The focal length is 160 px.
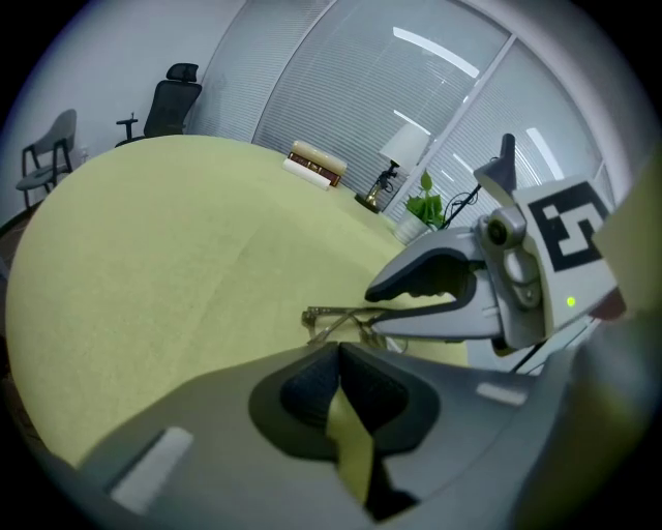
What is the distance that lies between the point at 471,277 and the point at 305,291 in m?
0.15

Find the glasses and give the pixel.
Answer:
(342, 321)

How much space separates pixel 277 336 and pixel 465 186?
3.503 feet

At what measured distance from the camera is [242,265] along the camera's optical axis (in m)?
0.14

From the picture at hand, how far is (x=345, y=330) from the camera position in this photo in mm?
144

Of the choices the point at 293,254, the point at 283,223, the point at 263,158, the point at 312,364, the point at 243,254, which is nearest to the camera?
the point at 312,364

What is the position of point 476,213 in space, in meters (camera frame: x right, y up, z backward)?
(0.817, 0.284, -0.689)

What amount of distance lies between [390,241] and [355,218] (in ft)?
0.41

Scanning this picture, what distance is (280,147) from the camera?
34.58 inches

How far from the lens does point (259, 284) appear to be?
136 mm

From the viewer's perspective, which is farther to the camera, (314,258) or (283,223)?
(283,223)

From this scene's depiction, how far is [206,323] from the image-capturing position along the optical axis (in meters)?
0.09

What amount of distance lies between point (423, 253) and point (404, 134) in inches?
23.93

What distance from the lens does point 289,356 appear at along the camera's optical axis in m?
0.08

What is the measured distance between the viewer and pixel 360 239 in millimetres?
325

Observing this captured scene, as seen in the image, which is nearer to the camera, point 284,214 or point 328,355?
point 328,355

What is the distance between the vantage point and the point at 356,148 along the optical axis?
0.76 metres

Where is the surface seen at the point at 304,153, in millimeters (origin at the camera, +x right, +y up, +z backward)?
(-113, 417, -518)
